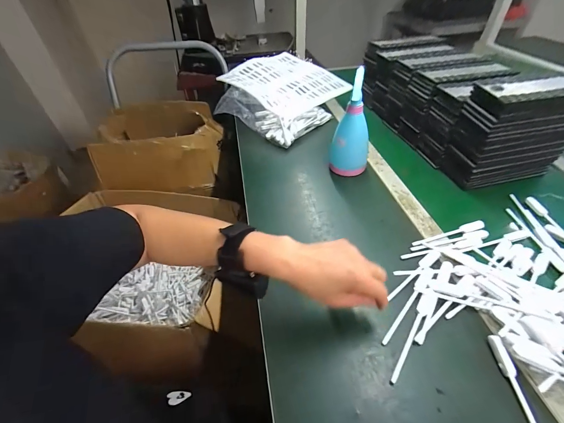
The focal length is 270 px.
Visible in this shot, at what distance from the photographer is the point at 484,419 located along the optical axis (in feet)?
0.957

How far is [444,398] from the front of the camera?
0.308 metres

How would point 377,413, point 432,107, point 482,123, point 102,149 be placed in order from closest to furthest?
point 377,413 < point 482,123 < point 432,107 < point 102,149

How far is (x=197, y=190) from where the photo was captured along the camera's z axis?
93.9 cm

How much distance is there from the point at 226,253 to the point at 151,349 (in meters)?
0.315

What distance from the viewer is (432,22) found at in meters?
1.717

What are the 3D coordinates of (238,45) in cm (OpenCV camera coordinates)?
(-22.0, -82.8, 134.7)

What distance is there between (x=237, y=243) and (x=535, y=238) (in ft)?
1.636

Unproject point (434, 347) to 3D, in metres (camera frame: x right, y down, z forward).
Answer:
(0.195, 0.173, 0.346)

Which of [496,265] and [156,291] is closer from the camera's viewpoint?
[496,265]

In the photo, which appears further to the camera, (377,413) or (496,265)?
(496,265)

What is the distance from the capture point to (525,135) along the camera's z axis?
0.492 metres

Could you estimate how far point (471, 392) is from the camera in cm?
31.1

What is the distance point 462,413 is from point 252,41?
151.7cm

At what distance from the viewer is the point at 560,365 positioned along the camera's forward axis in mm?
309

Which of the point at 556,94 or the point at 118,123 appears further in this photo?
the point at 118,123

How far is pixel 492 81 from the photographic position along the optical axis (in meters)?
0.473

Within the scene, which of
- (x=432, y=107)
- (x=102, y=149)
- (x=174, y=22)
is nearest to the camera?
(x=432, y=107)

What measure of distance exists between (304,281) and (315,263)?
0.078ft

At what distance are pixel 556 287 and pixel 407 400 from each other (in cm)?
28.5

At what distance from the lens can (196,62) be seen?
124.0 centimetres

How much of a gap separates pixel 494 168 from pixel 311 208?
0.373 metres

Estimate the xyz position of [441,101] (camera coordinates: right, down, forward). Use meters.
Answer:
(0.332, -0.229, 0.564)
